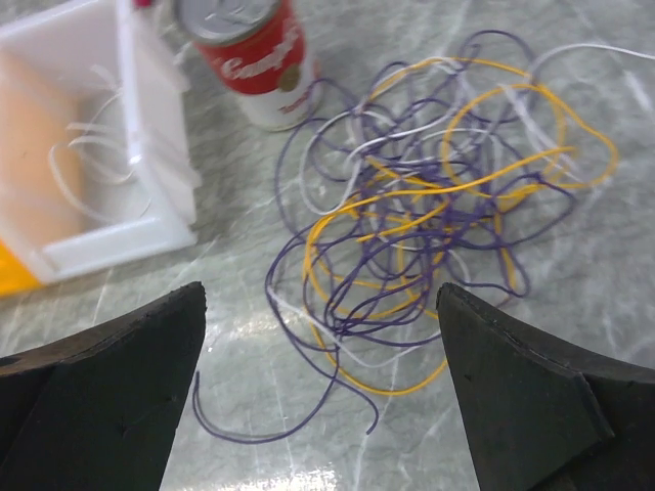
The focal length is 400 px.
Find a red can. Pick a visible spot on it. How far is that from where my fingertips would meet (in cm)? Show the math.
Where the fingertips would meet: pixel (320, 293), depth ≈ 14.9 cm
Red can: pixel (251, 40), depth ≈ 22.2 cm
Ahead = object depth − fingertip depth = 22.2 − 14.9 = 7.3 cm
Right of the fingertips ≈ -4.1 cm
Down from the fingertips ≈ -13.1 cm
Straight-line distance = √(ahead² + right² + down²) = √(7.3² + (-4.1)² + (-13.1)²) = 15.5 cm
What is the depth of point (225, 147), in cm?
31.7
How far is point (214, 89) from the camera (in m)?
0.33
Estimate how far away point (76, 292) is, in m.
0.31
